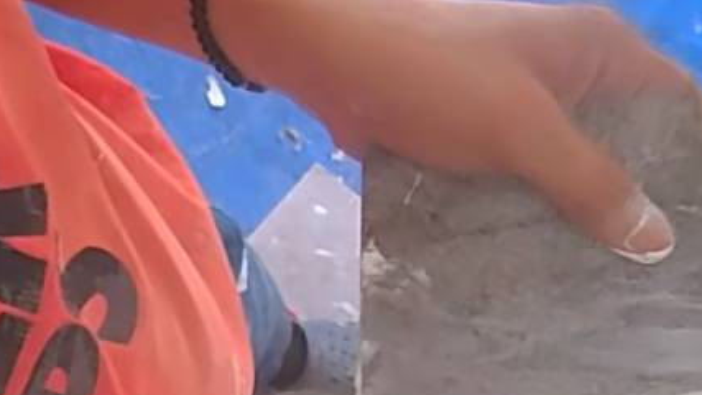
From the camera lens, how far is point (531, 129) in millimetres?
281

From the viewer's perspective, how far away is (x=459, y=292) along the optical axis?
315mm

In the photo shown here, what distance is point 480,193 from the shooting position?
12.39 inches

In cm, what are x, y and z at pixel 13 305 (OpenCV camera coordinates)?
(-10.3, 3.3, 29.0)

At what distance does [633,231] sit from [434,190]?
6.6 centimetres

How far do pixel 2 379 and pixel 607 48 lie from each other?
21.4 centimetres

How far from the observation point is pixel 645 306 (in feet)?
1.014

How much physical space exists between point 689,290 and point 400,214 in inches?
3.90

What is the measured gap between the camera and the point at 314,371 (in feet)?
4.595

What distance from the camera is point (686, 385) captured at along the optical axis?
30.7 cm

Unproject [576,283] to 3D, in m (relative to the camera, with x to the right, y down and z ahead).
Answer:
(0.076, 0.029, 0.312)

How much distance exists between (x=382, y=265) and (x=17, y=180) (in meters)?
0.120

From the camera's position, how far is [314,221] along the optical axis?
149.8cm

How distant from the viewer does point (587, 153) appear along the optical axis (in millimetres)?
285

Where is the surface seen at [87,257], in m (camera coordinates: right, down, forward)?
(-0.095, 0.022, 0.344)

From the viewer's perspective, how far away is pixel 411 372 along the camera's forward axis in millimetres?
318

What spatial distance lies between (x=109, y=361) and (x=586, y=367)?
16.8 centimetres
